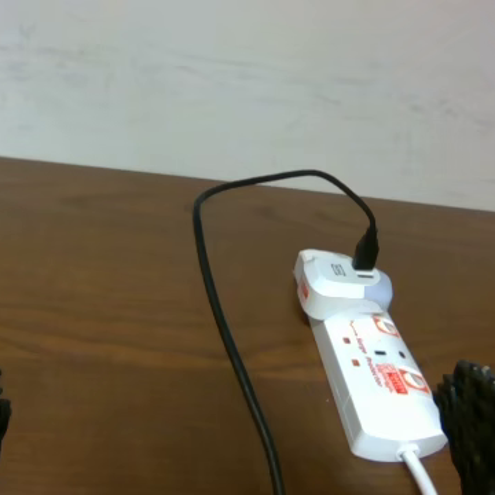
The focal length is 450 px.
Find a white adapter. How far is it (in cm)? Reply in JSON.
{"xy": [388, 411], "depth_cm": 28.4}
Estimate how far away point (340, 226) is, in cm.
53.1
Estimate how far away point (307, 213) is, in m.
0.553
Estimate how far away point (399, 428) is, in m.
0.276
